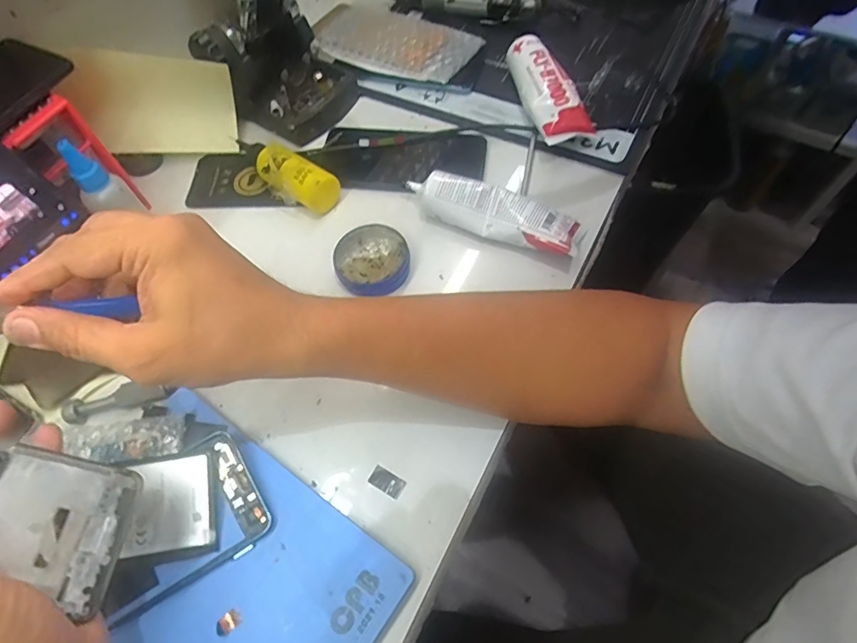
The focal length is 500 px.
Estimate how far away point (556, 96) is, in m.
0.483
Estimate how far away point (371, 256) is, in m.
0.416
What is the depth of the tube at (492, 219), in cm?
43.3
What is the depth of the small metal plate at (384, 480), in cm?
34.4
